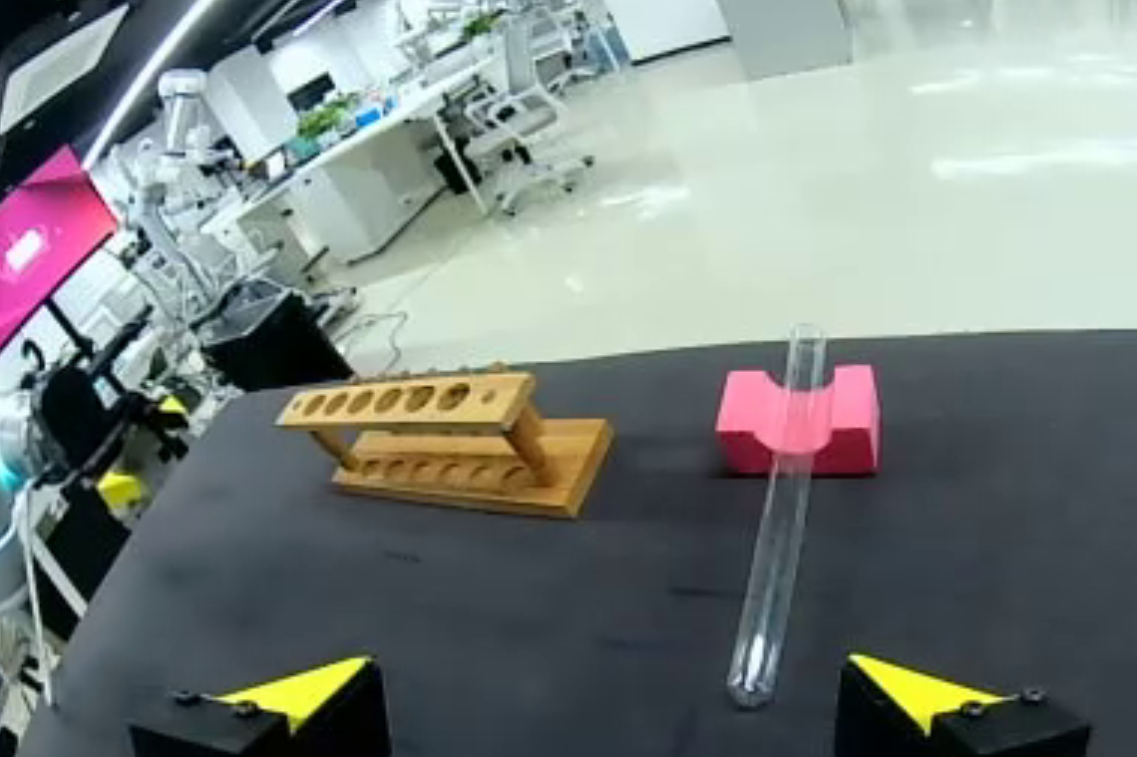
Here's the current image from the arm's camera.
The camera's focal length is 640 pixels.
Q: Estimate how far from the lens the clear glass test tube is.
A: The clear glass test tube sits about 0.261 metres away.
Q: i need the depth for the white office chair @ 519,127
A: Estimated at 2.861 metres.
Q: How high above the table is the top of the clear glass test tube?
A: It reaches 0.027 metres.
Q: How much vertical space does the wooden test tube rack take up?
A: I'd say 0.082 metres.
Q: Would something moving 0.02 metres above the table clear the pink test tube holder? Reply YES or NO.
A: NO
